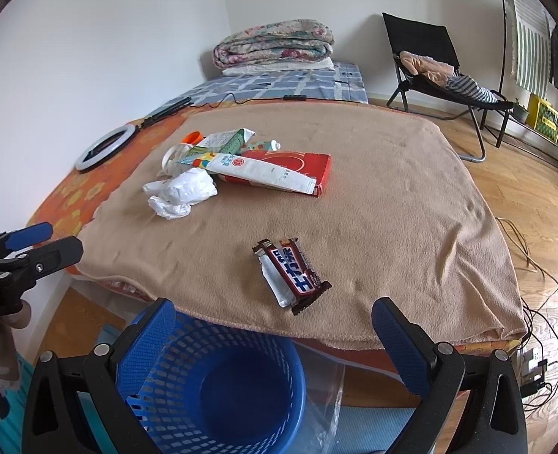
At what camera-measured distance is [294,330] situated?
0.622 ft

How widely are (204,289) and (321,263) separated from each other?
12.2 cm

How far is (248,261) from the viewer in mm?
242

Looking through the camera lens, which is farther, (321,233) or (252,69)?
(252,69)

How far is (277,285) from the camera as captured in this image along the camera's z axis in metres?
0.209

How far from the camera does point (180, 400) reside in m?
0.313

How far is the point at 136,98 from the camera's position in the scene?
0.817m

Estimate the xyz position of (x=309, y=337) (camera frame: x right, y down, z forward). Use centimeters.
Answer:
(2.6, 9.5, 18.4)

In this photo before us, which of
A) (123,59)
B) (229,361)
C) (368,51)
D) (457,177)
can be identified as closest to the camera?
(457,177)

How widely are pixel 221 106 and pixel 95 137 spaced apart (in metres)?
0.551

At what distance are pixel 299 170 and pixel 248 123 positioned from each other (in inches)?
10.20

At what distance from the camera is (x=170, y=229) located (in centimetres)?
28.6

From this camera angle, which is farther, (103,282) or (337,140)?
(337,140)

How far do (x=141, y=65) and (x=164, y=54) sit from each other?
194 mm

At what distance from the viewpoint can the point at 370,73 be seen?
54.99 inches

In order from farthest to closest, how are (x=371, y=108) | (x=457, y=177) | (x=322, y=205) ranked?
1. (x=371, y=108)
2. (x=457, y=177)
3. (x=322, y=205)

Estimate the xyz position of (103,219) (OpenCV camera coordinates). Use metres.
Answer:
(-0.304, -0.014, 0.321)

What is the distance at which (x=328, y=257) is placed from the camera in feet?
0.779

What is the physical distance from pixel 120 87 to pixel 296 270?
1078mm

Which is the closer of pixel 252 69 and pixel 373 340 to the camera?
pixel 373 340

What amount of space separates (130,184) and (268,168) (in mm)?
292

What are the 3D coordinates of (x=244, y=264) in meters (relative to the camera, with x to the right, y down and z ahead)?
(-0.036, 0.039, 0.239)

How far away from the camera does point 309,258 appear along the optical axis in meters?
0.238
